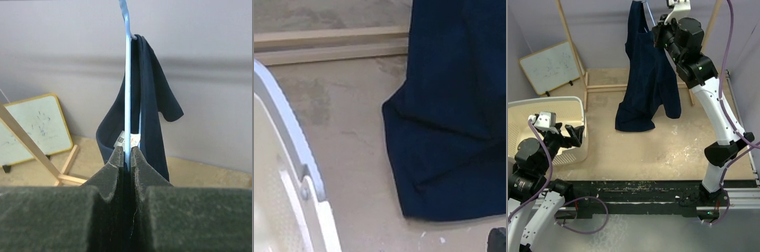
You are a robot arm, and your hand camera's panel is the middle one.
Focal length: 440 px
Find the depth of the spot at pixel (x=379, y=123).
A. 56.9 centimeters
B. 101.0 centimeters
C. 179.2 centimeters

A

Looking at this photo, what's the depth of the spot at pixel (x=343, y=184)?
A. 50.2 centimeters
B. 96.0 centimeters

A

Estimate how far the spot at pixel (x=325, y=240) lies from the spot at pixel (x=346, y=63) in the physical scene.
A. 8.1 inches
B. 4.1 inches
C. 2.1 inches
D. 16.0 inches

D

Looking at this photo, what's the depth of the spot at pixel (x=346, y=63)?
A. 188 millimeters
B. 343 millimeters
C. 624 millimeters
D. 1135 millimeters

C

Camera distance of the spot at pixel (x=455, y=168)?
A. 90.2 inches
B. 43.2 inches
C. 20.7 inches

C

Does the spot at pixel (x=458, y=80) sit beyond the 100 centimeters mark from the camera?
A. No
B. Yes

A

